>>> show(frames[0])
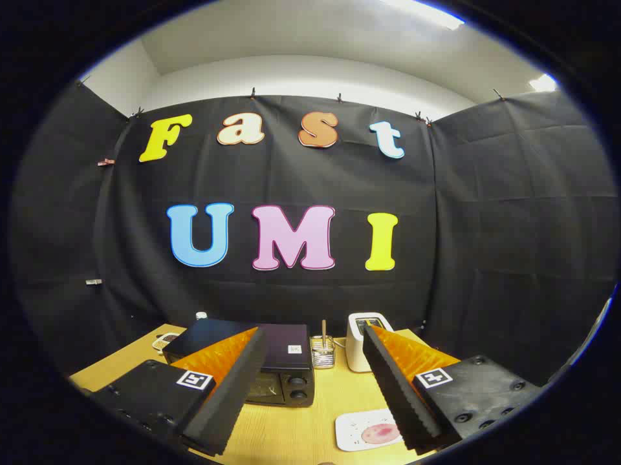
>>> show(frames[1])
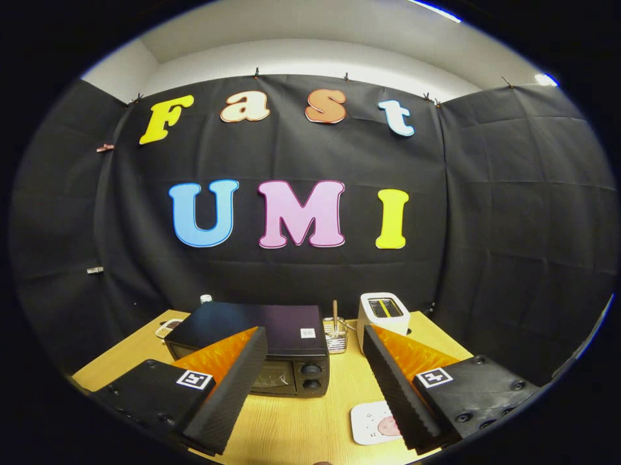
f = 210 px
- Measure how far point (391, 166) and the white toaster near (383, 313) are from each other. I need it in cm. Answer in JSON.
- {"estimate_cm": 79.6}
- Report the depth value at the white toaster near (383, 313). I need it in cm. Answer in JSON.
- {"estimate_cm": 51.9}
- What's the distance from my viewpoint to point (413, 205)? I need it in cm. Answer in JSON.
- {"estimate_cm": 96.2}
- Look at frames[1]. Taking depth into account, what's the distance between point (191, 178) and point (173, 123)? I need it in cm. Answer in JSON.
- {"estimate_cm": 46.5}
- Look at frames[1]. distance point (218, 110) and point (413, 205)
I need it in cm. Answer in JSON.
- {"estimate_cm": 115.1}
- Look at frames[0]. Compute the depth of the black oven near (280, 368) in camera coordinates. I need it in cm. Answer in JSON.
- {"estimate_cm": 31.0}
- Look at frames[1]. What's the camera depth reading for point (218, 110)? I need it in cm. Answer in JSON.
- {"estimate_cm": 85.5}
